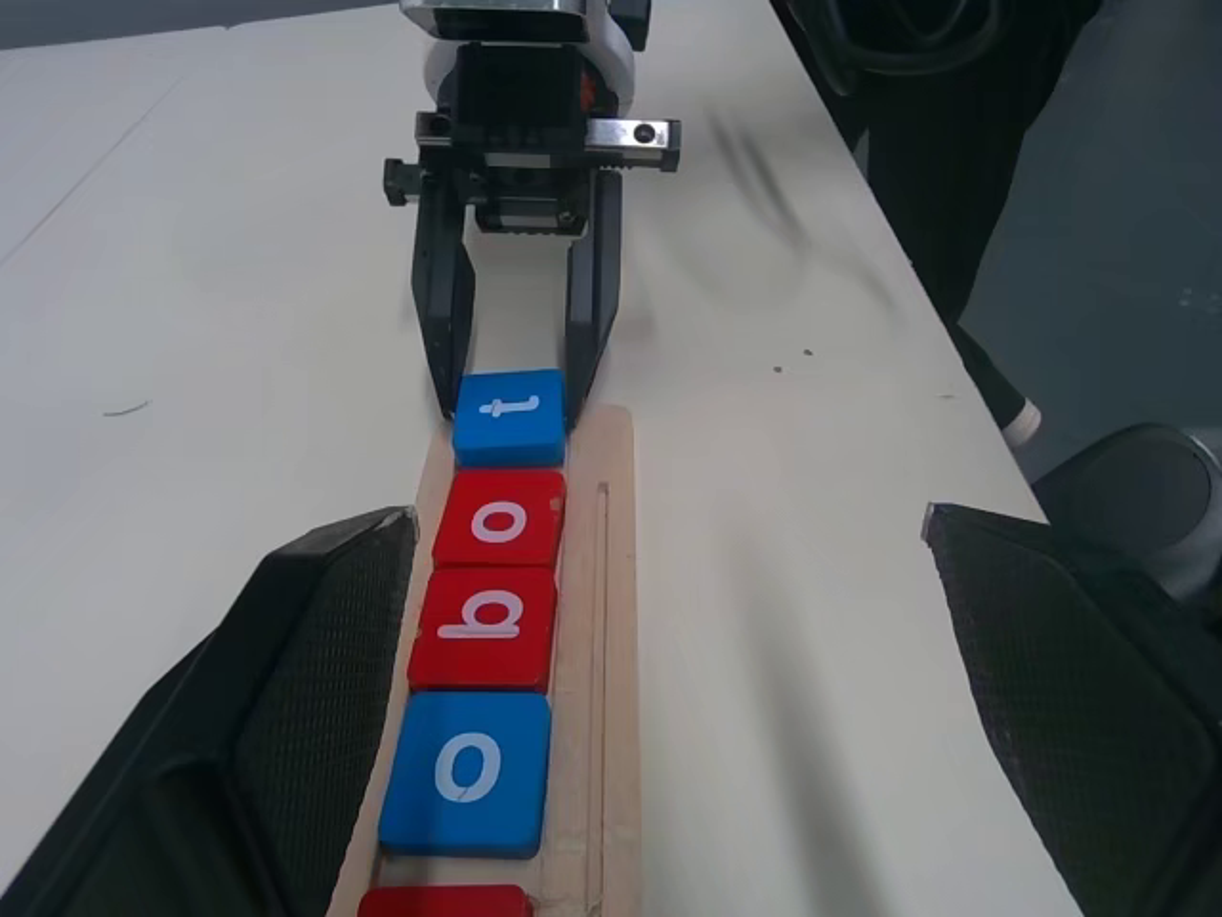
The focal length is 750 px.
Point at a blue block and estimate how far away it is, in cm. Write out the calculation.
Position in the image: (468, 778)
Endpoints: (462, 854), (467, 693)
Size in pixels = sqrt((467 - 462)**2 + (854 - 693)**2) = 161 px
Physical size ~ 3.1 cm
Depth = focal length * physical size / size in pixels = 750 * 3.1 / 161 = 14.4 cm
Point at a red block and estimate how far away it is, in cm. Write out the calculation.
Position in the image: (503, 516)
Endpoints: (443, 518), (562, 518)
Size in pixels = 562 - 443 = 119 px
Physical size ~ 3.1 cm
Depth = focal length * physical size / size in pixels = 750 * 3.1 / 119 = 19.5 cm
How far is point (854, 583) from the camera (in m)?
0.184
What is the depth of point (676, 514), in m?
0.203
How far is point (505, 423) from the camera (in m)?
0.209
